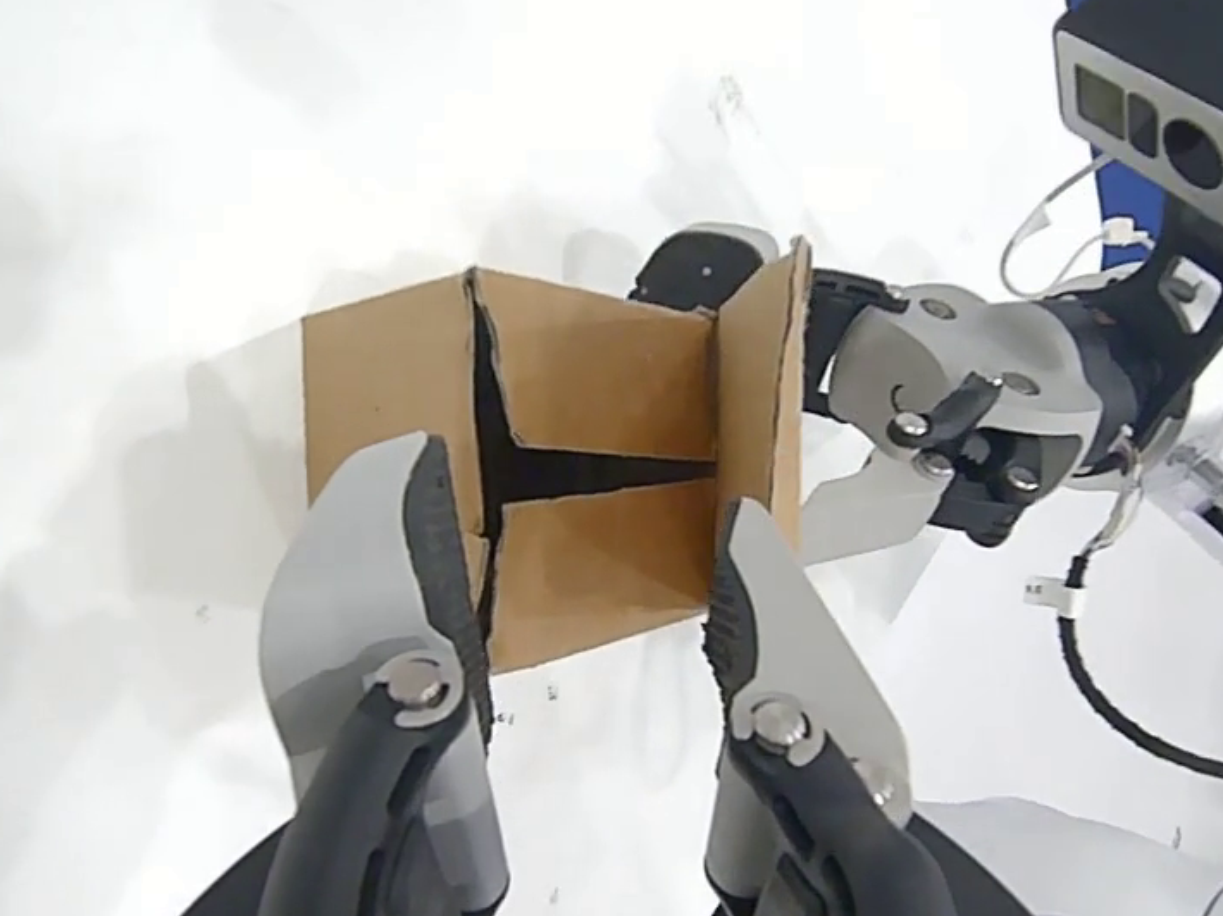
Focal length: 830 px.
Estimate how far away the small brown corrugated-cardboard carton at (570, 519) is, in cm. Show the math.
Physical span ≈ 7.8 cm
Edge pixels: (552, 285), (581, 649)
Span in the image = sqrt((581 - 552)^2 + (649 - 285)^2) = 365 px
Depth = focal length * physical span / span in the image = 830 * 7.8 / 365 = 17.7 cm
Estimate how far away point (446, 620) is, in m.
0.102
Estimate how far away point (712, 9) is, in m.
0.324
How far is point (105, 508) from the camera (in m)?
0.192
